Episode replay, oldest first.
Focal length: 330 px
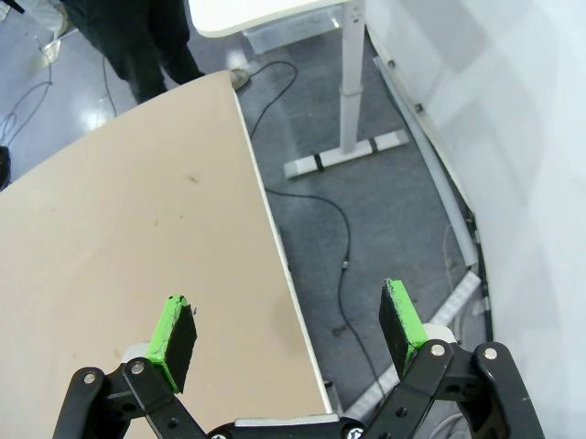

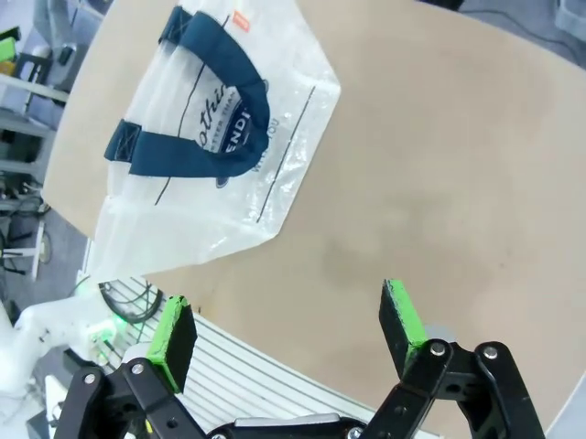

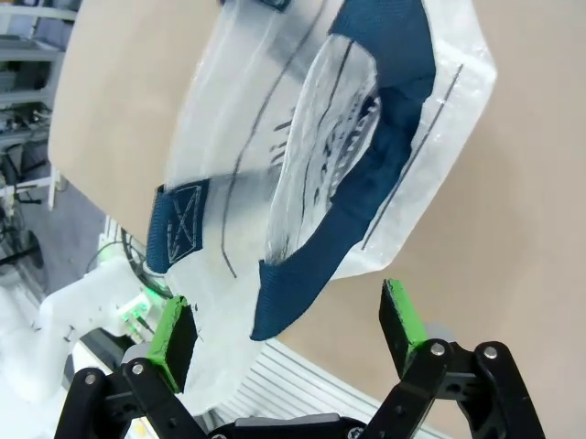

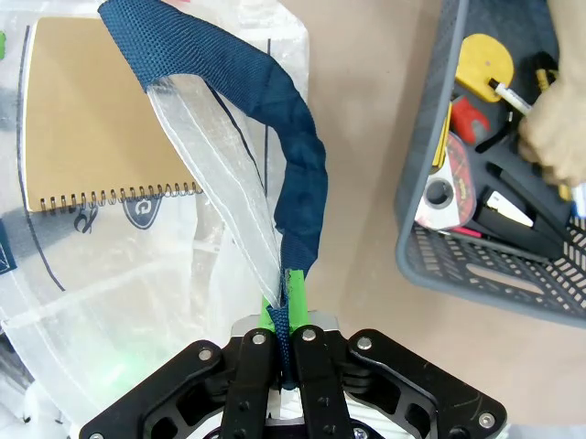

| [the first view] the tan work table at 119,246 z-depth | 15.1 in |
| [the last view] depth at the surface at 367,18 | 11.3 in |
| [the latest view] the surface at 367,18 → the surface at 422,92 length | 3.7 in |
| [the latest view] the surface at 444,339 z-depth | 13.7 in |
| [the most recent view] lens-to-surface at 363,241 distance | 13.4 in |
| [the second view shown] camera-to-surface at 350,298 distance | 18.0 in |
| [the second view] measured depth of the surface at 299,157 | 19.3 in |
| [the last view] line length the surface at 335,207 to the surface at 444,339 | 8.1 in |
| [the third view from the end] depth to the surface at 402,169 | 17.5 in |
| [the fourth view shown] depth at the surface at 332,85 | 12.2 in |
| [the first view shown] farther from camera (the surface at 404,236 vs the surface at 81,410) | the surface at 404,236 |
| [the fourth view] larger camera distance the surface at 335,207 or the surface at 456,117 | the surface at 335,207 |
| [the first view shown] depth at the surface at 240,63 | 61.3 in |
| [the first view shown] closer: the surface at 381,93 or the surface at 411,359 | the surface at 411,359 |
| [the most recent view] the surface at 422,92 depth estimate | 11.6 in |
